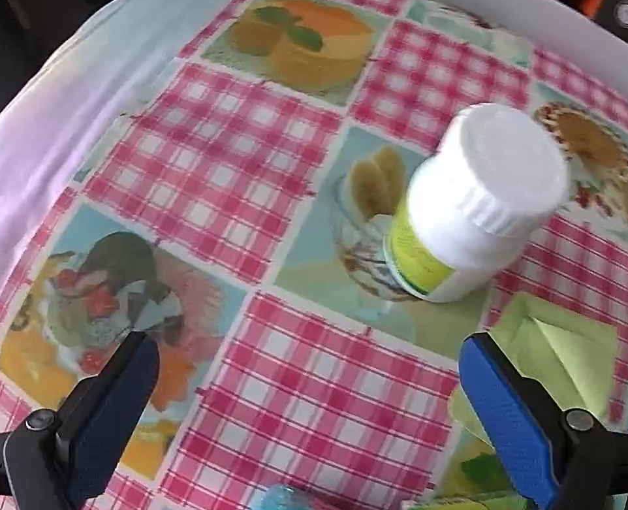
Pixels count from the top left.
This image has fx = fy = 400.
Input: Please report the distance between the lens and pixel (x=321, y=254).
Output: 21.5 cm.
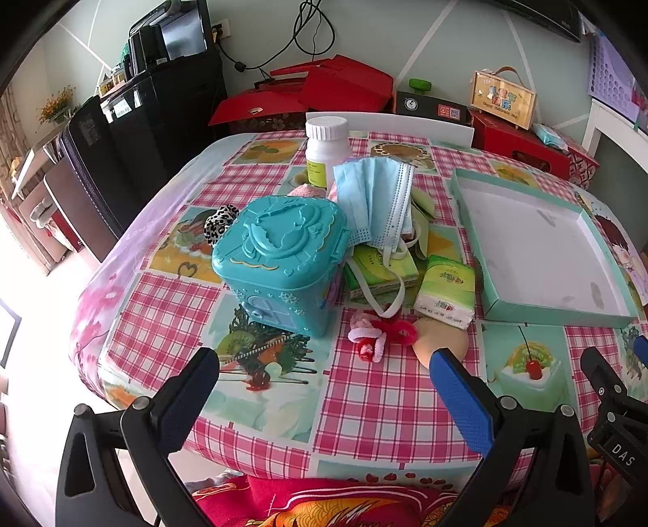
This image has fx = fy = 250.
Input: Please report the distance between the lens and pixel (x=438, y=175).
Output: 33.5 cm.
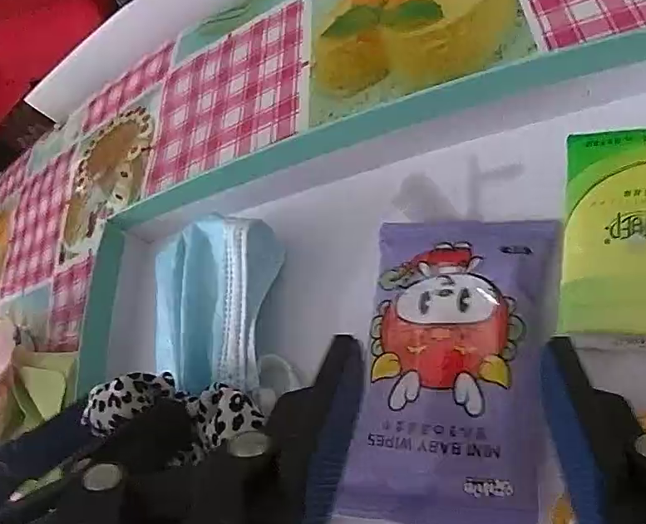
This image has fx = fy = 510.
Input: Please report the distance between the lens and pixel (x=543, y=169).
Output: 15.9 cm.
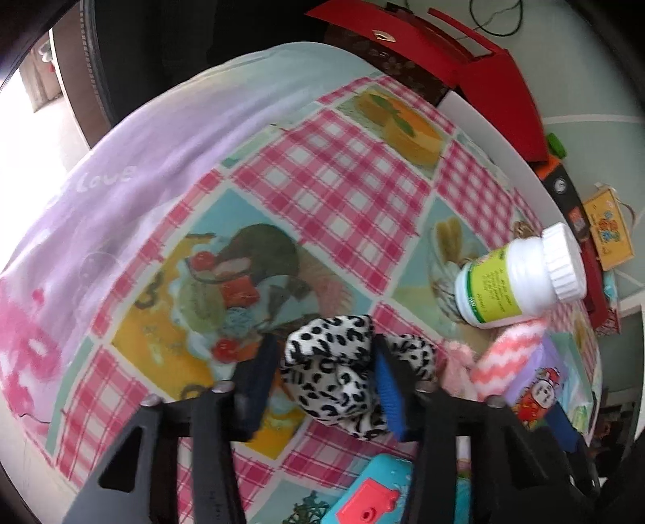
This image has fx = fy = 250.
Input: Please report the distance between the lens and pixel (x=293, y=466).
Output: 10.9 cm.
